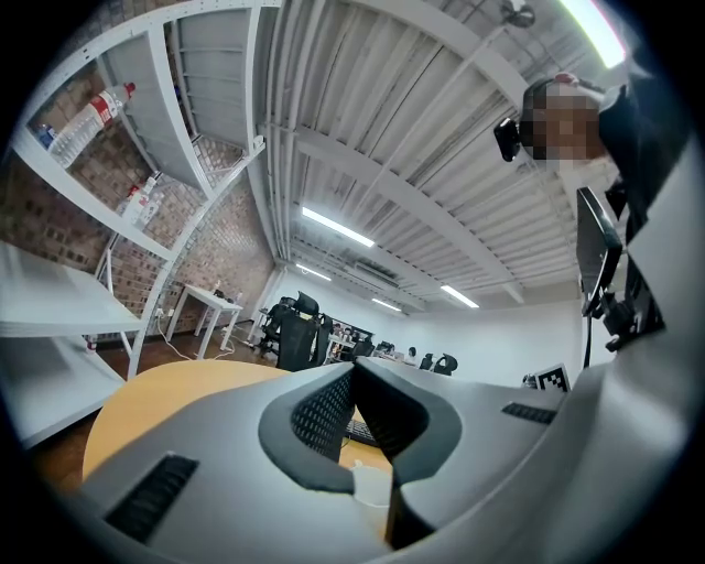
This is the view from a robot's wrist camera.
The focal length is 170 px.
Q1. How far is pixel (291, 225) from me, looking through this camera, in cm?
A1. Approximately 352.8 cm.

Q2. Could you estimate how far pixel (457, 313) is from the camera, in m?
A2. Approximately 3.904 m.

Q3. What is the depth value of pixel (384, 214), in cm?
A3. Approximately 244.0 cm.

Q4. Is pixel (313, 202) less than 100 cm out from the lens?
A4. No.

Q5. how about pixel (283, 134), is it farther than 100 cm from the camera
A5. Yes.

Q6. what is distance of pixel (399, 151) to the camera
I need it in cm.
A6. Approximately 147.4 cm.

